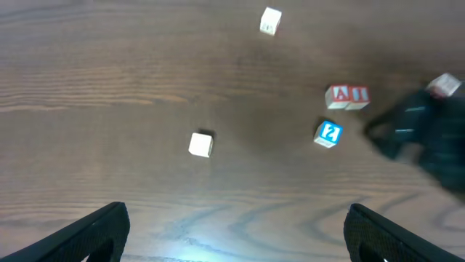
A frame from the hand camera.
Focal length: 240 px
**Camera view: the pale block near [359, 91] left or right of the gripper? Answer in a sentence.**
The pale block near [359, 91] lies to the gripper's right.

**Advance the TCP 4.3 in along its approach direction: would it remain short of the numbered block near [200, 145]? (yes/no)**
Yes

**If I'm looking through this camera, how far away is the cube near [328, 133], in inches? Answer in a sentence.**
By my estimate, the cube near [328, 133] is 14.5 in from the camera.

**Along the approach axis only, how far from the fingertips to the pale block near [359, 91], in inches? Answer in a sentence.**
Counting only the direction the gripper points, the pale block near [359, 91] is ahead of the jaw tips by 12.0 in.

**The cube near [328, 133] is on the left or the right of the end effector? Answer in a sentence.**
In this image, the cube near [328, 133] sits on the gripper's right.

**Does the numbered block near [200, 145] appear on the left or right relative to the tool tip? Answer in a sentence.**
Horizontally, the numbered block near [200, 145] is offset from the gripper to the left.

